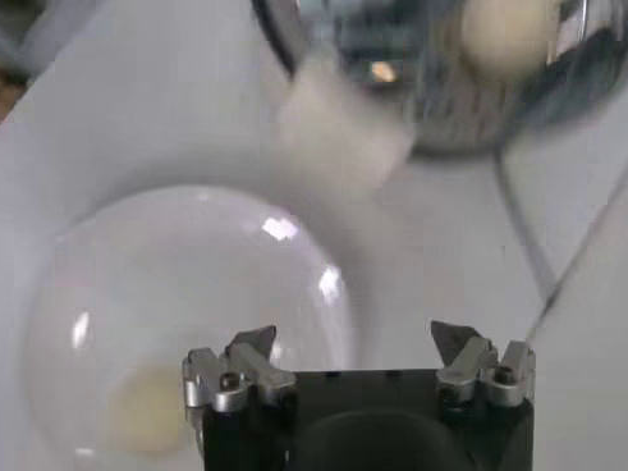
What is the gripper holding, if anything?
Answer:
The gripper doesn't appear to be holding anything; its jaws are open and apart.
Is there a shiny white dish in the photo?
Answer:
Yes, there is a shiny white dish on the left side.
Find the depth of pixel <576, 350>. I need it in metres. Roughly is fine.
Answer:
Roughly 0.51 meters from the viewpoint.
is pixel <307, 182> closer than 1 meter to the camera
Answer:
Yes
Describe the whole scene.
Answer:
A gripper with open jaws is at the bottom of a blurry view looking down on a pale surface. A white dish with a pale yellowish rounded item in it is on the left, and a dark-rimmed, metallic round container with a pale round item in it is at the top. A thin cord or cable runs down the right side.
